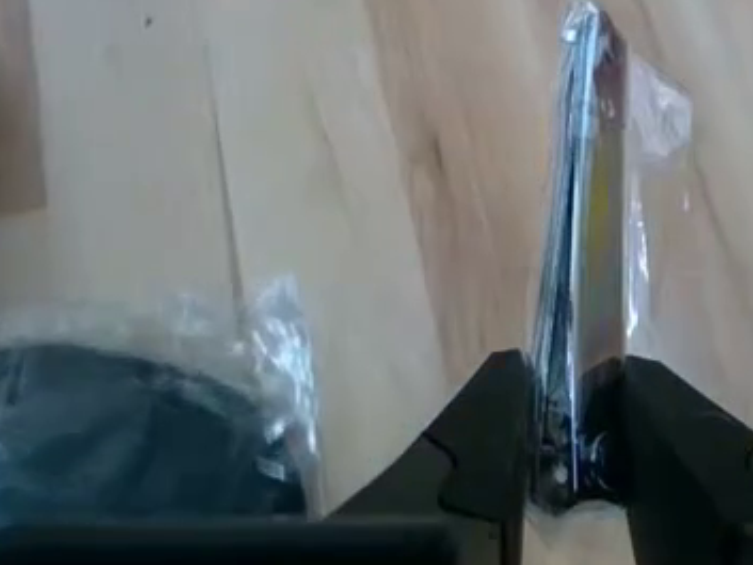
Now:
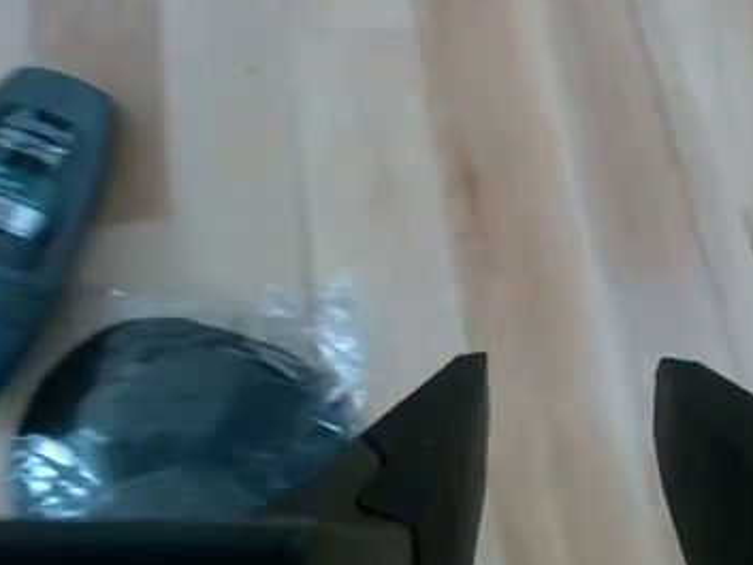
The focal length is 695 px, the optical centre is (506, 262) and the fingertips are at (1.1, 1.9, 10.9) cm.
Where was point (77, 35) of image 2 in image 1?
out of view
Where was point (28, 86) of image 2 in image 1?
out of view
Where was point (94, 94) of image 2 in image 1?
out of view
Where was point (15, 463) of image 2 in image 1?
out of view
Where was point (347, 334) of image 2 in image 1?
[289, 351]
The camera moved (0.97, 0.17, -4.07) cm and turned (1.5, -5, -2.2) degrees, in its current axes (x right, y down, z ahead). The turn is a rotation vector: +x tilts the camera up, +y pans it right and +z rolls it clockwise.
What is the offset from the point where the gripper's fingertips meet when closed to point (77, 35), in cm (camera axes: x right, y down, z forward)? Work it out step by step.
In image 1: out of view, so can't triangulate
Depth by eye ~ 24.0 cm
Right of the camera ~ -15.0 cm
Down from the camera ~ -7.9 cm
From the fingertips = (right, down, depth) - fingertips = (-15.0, -7.9, 24.0) - (1.1, 1.9, 10.9) = (-16.1, -9.8, 13.1) cm
Is that point where the fingertips would close? no
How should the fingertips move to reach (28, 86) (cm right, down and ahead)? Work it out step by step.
In image 1: out of view, so can't triangulate
Depth by eye ~ 20.7 cm
Right of the camera ~ -14.4 cm
Down from the camera ~ -5.3 cm
From the fingertips = (right, down, depth) - fingertips = (-14.4, -5.3, 20.7) - (1.1, 1.9, 10.9) = (-15.5, -7.2, 9.8) cm
Is that point where the fingertips would close? no
